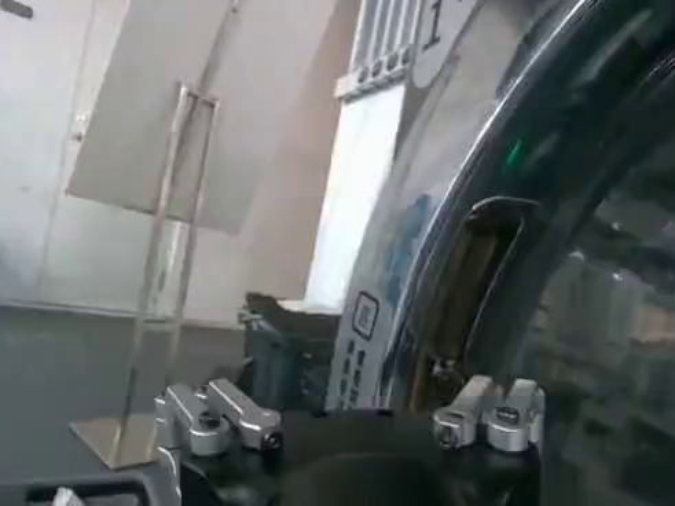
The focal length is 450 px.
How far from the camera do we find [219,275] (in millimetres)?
3076

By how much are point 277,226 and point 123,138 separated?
2.057 m

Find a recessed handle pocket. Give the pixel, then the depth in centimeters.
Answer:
(470, 296), 20.4 centimeters

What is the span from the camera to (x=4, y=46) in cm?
240.0

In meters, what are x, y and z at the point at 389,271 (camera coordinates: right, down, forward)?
(0.024, 0.008, 0.206)

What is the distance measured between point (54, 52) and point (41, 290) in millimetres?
1398

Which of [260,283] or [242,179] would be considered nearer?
[242,179]

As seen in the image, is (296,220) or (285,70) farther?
(296,220)

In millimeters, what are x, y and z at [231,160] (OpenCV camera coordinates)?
(-348, -303, 1463)

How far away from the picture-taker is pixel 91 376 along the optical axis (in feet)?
5.628

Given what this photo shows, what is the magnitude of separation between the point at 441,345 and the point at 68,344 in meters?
2.325

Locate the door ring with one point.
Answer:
(455, 208)

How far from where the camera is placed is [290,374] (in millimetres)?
1430

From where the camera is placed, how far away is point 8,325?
2.181 meters

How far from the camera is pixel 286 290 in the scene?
334.7cm

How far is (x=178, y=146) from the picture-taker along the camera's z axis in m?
1.301

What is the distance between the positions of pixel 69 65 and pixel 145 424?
227.1cm

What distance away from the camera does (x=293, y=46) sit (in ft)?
4.850

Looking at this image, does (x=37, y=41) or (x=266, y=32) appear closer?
(x=266, y=32)
